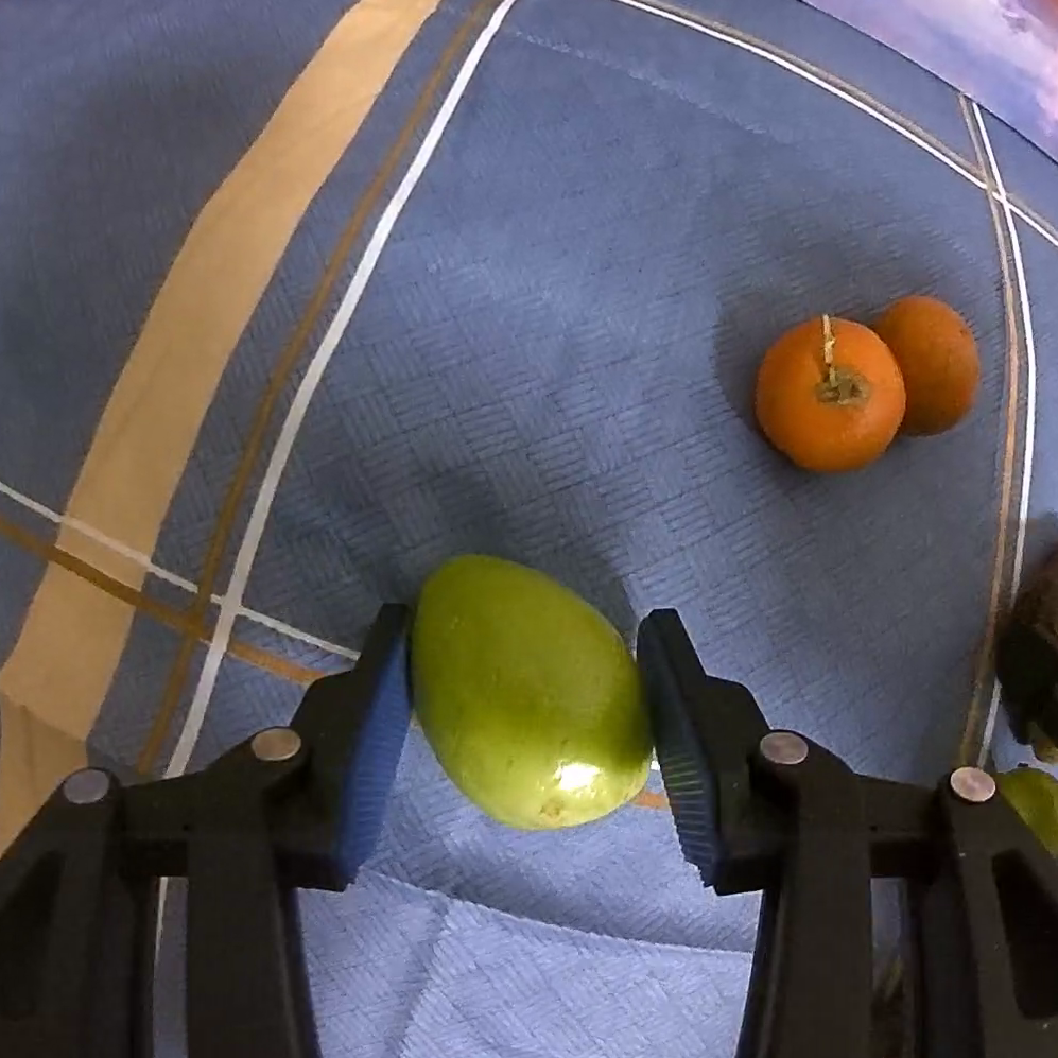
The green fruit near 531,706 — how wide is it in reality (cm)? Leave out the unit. 3.5
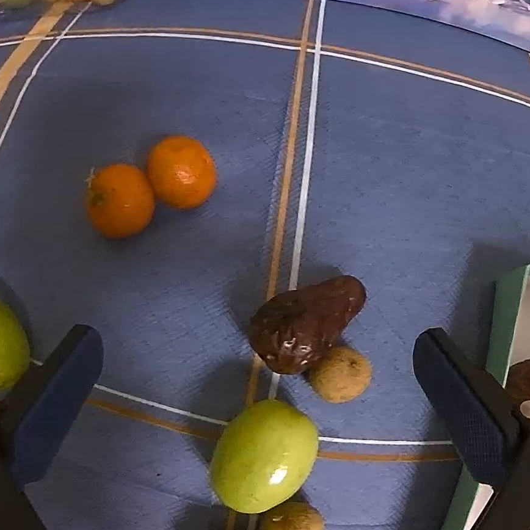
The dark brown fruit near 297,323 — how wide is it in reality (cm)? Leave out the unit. 2.9
